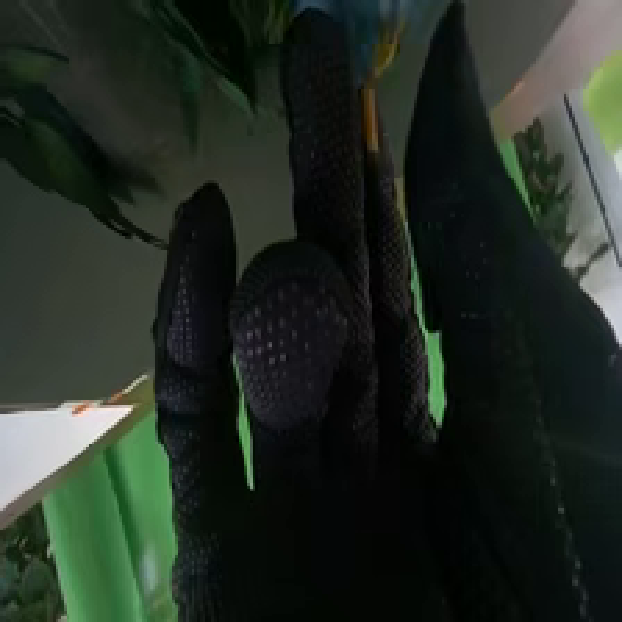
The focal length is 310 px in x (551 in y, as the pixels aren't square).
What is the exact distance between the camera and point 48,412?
233 millimetres

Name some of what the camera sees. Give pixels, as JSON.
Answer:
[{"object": "blue flower", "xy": [365, 18]}, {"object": "yellowish stem", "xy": [370, 118]}]

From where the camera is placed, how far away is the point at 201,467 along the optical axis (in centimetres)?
9.5

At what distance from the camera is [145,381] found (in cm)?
28.9

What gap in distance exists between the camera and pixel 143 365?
0.853ft

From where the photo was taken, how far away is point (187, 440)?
0.10m
